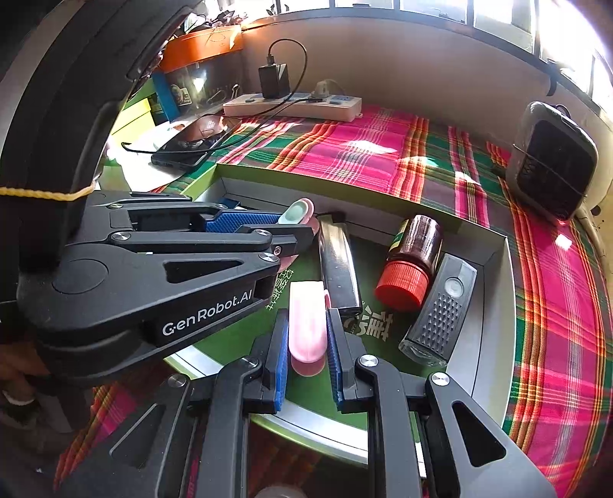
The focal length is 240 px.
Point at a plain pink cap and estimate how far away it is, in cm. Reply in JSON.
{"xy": [307, 307], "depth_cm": 11.4}
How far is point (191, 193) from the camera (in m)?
0.17
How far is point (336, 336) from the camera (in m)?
0.09
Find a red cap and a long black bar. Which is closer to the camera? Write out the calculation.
Red cap: pixel (403, 285), depth ≈ 11.0 cm
Long black bar: pixel (339, 261), depth ≈ 14.3 cm
Depths: 11.0 < 14.3
Closer to the camera: red cap
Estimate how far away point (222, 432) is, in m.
0.04
